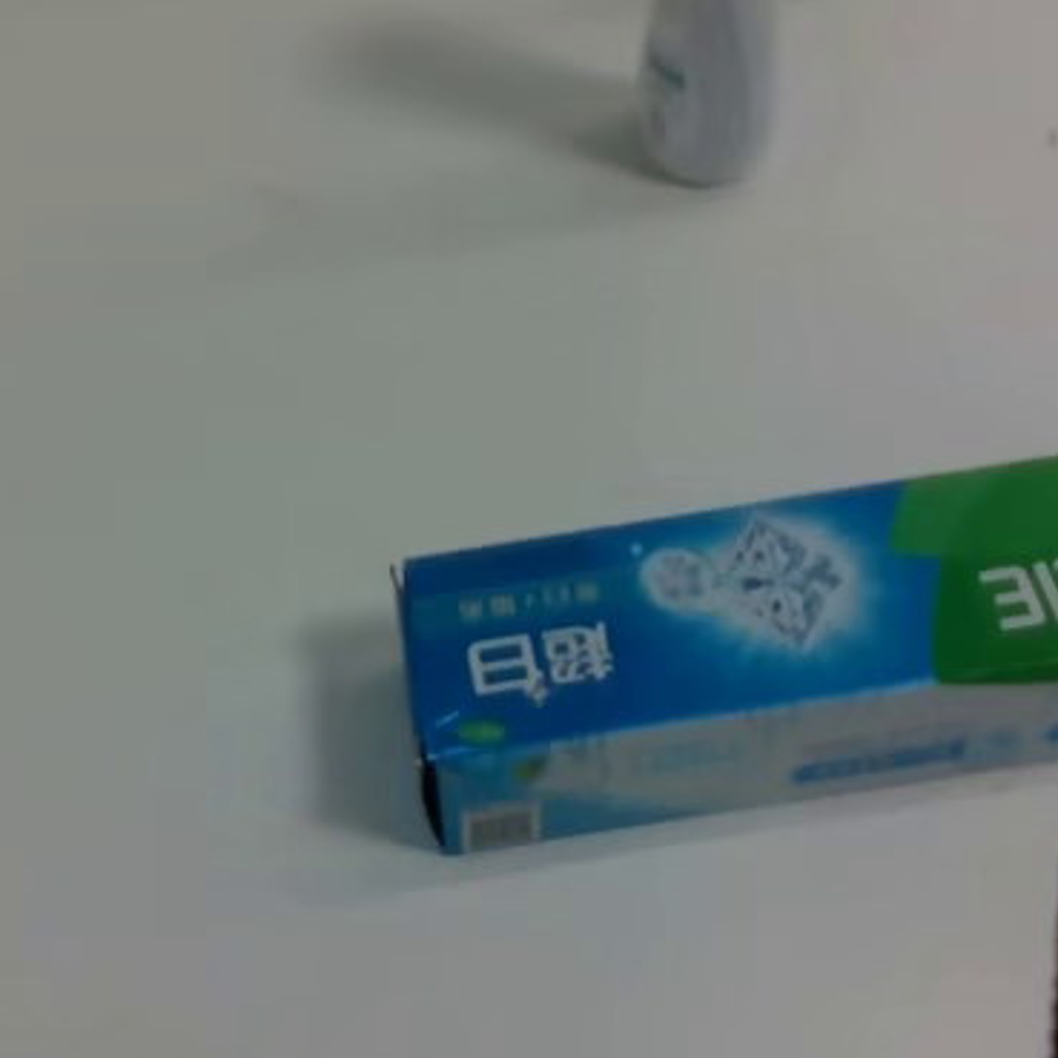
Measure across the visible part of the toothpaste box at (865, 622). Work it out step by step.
Physical size ≈ 6.6 cm
Edge pixels: (844, 490), (891, 782)
Apparent size = √((891 - 844)² + (782 - 490)²) = 296 px
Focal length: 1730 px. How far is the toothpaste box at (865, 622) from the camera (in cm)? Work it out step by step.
Depth = focal length · physical size / apparent size = 1730 · 6.6 / 296 = 38.6 cm
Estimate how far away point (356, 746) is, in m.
0.417
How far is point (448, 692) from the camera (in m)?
0.373
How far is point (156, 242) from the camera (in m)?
0.540
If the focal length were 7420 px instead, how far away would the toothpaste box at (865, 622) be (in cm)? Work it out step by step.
Depth = focal length · physical size / apparent size = 7420 · 6.6 / 296 = 165.4 cm
